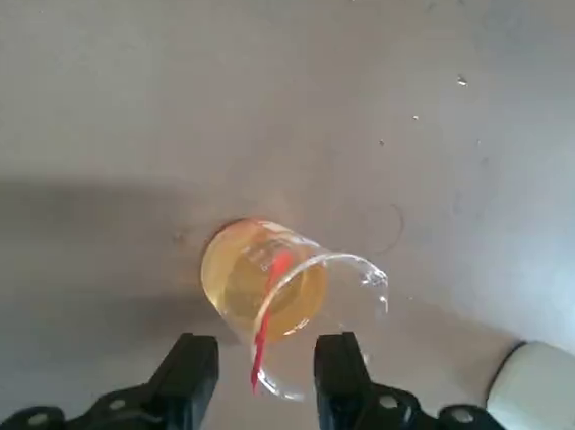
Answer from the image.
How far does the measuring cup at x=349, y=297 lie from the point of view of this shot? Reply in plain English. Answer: Relative to the camera, the measuring cup at x=349, y=297 sits at a depth of 22.3 centimeters.
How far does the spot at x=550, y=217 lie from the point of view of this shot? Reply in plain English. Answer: Relative to the camera, the spot at x=550, y=217 sits at a depth of 42.7 centimeters.
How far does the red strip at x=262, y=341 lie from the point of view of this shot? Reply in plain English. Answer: Relative to the camera, the red strip at x=262, y=341 sits at a depth of 16.9 centimeters.
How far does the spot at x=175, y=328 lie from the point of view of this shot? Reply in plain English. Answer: Relative to the camera, the spot at x=175, y=328 sits at a depth of 25.6 centimeters.
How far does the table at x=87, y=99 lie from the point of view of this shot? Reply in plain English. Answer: Relative to the camera, the table at x=87, y=99 sits at a depth of 20.7 centimeters.
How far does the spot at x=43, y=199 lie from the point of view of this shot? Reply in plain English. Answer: Relative to the camera, the spot at x=43, y=199 sits at a depth of 20.7 centimeters.
